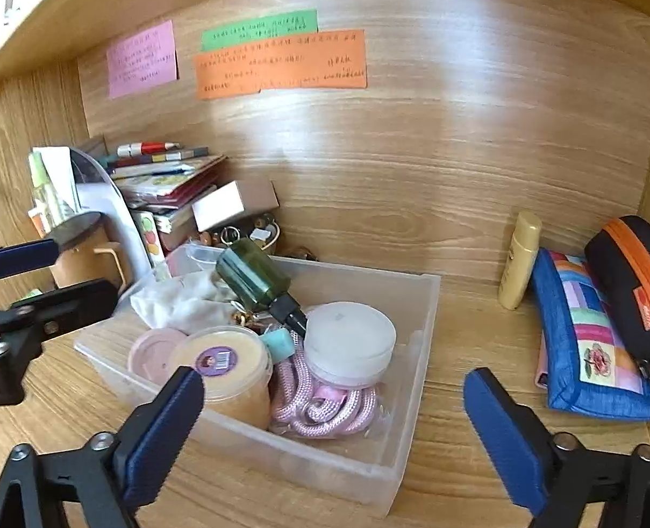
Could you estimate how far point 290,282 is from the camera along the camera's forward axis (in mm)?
271

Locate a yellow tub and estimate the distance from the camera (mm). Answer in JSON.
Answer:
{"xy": [225, 365], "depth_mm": 193}

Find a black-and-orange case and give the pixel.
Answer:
[641, 287]

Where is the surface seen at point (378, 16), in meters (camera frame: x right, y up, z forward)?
(0.049, 0.238, 0.250)

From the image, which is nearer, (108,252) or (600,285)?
(600,285)

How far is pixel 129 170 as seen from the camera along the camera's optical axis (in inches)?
13.93

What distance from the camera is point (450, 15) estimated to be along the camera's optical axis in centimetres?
22.8

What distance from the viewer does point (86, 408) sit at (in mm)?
231

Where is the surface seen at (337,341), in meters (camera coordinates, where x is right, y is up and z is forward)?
(0.009, -0.052, 0.221)

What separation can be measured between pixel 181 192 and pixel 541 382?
39.7 cm

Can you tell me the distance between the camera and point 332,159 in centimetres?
34.9

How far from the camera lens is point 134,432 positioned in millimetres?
67

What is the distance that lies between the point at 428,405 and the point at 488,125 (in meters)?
0.260

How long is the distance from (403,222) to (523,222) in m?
0.133

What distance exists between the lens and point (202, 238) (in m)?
0.352

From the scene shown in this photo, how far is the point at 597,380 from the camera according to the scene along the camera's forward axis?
0.166 metres

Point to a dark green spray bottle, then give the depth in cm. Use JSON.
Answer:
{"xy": [254, 277], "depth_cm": 25.5}

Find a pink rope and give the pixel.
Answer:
[321,406]

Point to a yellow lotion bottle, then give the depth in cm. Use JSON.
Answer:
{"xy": [518, 261], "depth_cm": 28.4}

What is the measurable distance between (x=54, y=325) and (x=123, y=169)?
342 millimetres

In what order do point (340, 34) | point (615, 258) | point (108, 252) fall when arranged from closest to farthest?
point (615, 258) < point (340, 34) < point (108, 252)

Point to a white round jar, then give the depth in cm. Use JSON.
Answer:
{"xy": [351, 341], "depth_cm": 22.1}

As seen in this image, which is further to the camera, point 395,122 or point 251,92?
point 251,92
